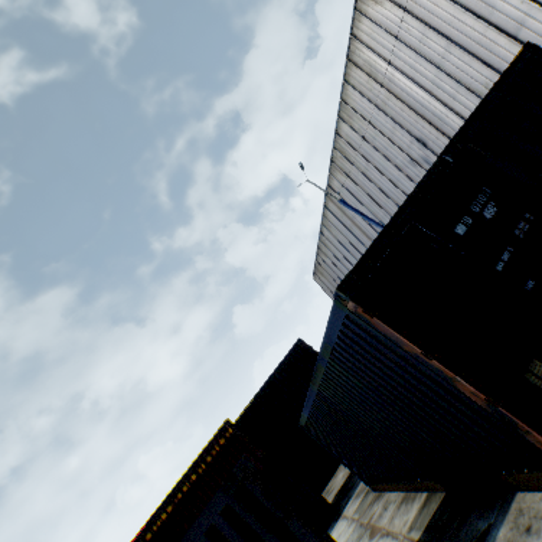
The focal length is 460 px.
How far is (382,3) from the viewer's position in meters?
18.2

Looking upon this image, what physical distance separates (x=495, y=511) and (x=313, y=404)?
5.60m

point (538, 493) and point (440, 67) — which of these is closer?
point (538, 493)

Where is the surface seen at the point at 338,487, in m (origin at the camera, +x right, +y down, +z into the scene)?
(3.72, 11.23, 26.70)

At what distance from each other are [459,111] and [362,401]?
15248 mm

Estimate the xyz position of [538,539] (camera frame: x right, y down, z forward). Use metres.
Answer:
(2.76, 2.67, 5.14)

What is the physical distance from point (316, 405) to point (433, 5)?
49.6 ft

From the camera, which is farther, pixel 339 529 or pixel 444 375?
pixel 339 529

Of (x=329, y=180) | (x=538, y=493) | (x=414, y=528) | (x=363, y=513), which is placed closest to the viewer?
(x=538, y=493)

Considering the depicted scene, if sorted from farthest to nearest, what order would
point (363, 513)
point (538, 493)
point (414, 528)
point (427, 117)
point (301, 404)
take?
point (301, 404) → point (427, 117) → point (363, 513) → point (414, 528) → point (538, 493)

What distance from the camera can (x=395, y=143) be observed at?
23.6m

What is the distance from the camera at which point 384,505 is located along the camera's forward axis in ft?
43.1

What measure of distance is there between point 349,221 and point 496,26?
19.6 meters

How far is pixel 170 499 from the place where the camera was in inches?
845

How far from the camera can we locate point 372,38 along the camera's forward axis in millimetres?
20010

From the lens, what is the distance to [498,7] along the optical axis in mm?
14362

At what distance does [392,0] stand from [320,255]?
2727 cm

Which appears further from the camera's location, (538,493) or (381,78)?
(381,78)

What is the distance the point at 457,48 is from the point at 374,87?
595cm

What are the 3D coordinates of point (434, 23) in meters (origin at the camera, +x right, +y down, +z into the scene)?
(6.56, -9.83, 16.79)

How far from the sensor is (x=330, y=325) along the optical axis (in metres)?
6.29

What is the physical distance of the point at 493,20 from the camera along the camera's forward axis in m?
14.8

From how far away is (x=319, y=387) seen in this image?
9.82 metres
